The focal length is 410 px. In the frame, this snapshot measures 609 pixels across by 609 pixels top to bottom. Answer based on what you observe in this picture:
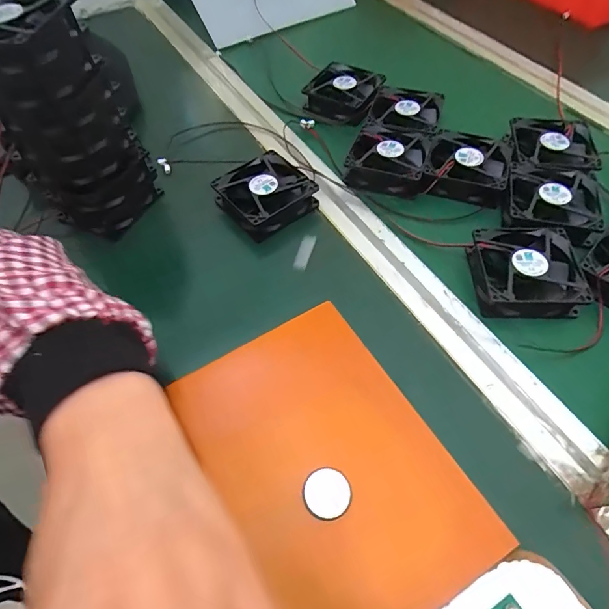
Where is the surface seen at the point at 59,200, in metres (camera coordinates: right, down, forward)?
(-0.234, -0.100, 0.393)

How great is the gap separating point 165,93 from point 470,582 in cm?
72.4

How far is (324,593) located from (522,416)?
0.181 metres

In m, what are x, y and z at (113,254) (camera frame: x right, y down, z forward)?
(-0.193, -0.050, 0.416)

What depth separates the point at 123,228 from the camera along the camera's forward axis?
413mm

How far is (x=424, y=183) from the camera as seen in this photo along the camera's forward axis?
1.390ft

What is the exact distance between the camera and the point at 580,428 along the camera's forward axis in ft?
0.965

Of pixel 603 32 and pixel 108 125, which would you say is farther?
pixel 603 32

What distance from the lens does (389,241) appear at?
395mm

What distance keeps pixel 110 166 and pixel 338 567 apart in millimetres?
364

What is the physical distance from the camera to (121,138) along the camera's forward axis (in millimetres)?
391

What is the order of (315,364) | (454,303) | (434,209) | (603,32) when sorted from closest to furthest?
(315,364), (454,303), (434,209), (603,32)

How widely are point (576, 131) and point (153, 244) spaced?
1.531ft

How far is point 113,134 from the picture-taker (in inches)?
14.81

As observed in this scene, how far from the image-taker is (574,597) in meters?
0.228

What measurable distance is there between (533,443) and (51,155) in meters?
0.448

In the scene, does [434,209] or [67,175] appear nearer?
[67,175]

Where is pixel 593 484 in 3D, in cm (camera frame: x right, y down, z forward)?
(18.9, 11.7, 27.0)

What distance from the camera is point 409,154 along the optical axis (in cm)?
44.0

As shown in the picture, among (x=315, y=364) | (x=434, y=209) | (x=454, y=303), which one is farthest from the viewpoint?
(x=434, y=209)

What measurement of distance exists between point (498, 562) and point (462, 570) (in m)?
0.021

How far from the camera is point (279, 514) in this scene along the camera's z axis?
249mm

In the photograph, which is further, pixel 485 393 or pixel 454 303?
pixel 454 303
